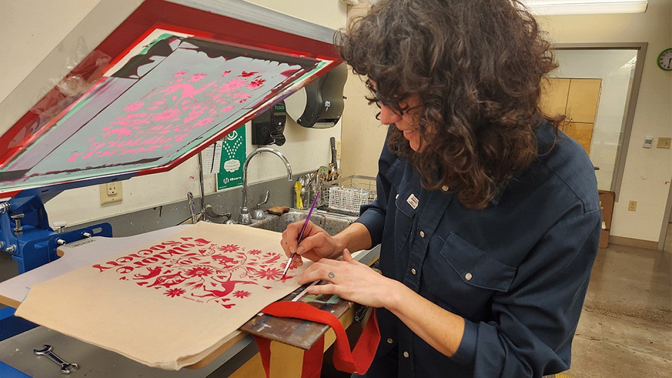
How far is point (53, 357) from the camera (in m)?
0.767
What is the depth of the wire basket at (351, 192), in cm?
222.5
